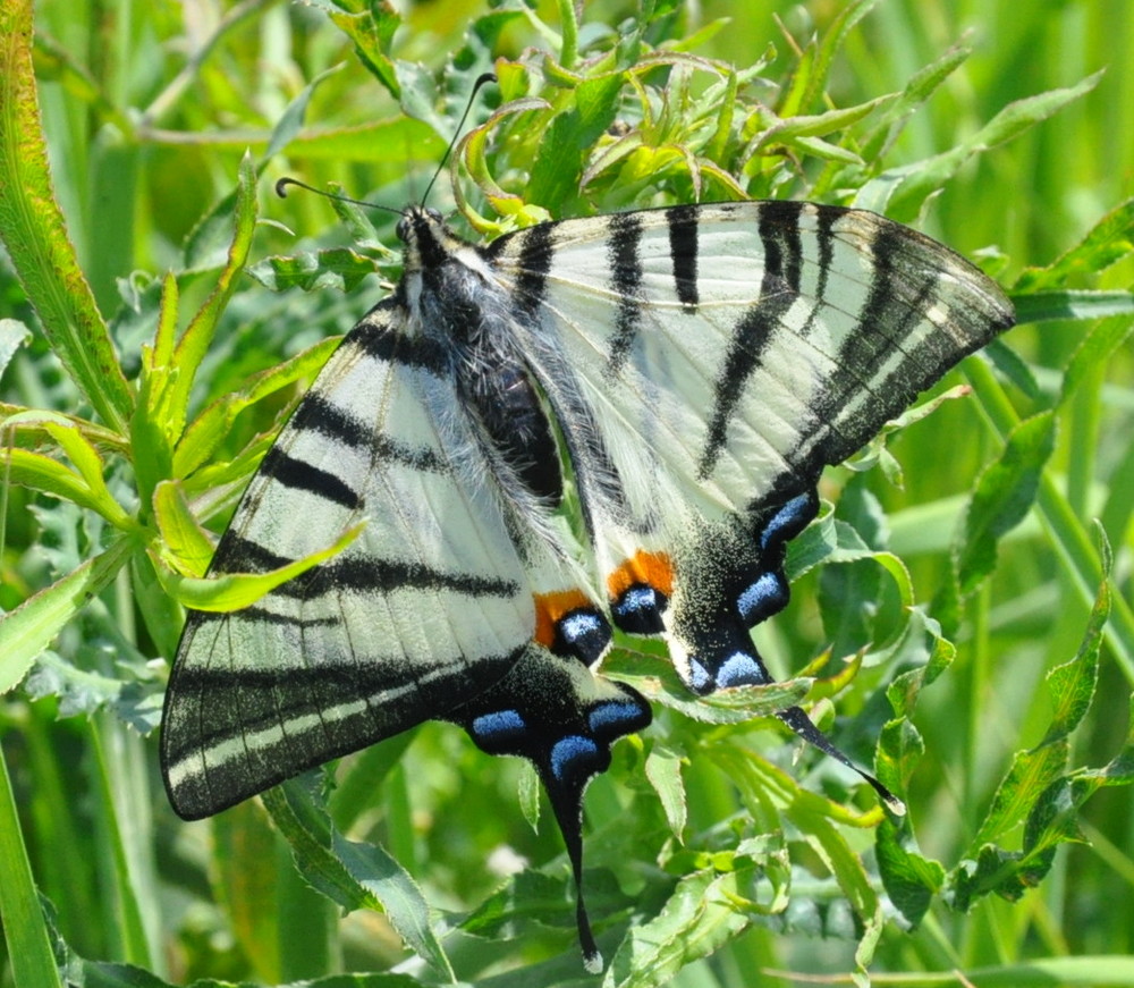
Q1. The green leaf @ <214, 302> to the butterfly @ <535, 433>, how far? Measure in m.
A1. Best guess: 0.031m.

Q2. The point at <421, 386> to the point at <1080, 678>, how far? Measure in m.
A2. Best guess: 0.054m.

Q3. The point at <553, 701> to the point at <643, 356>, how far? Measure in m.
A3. Best guess: 0.029m.

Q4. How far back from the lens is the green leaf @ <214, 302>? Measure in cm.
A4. Somewhere near 15.4cm.

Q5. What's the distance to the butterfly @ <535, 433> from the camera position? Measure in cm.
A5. It's about 17.4cm away.

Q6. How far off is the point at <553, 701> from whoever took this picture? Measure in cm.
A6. 16.0cm or so.

